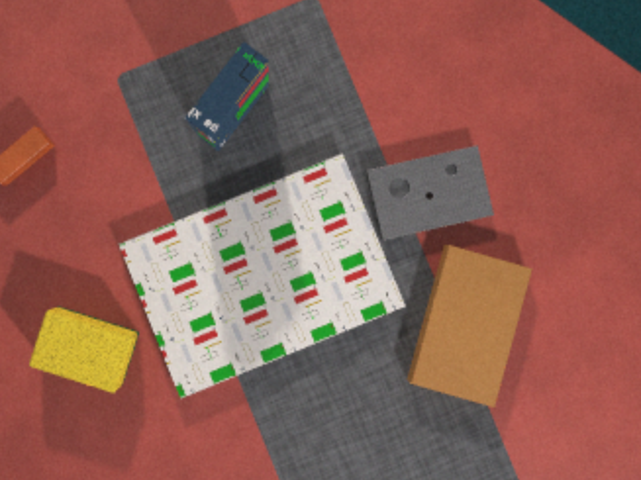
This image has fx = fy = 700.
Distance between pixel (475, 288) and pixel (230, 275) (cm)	24.0
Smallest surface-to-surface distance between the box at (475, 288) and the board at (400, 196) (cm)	1.8
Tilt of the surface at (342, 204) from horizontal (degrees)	0
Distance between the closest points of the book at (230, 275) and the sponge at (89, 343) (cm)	1.7
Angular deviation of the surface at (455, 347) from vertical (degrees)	90
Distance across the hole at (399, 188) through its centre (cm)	2.1
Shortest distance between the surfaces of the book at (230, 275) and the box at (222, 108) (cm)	5.0
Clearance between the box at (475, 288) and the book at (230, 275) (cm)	2.4
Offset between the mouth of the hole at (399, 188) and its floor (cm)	0.6
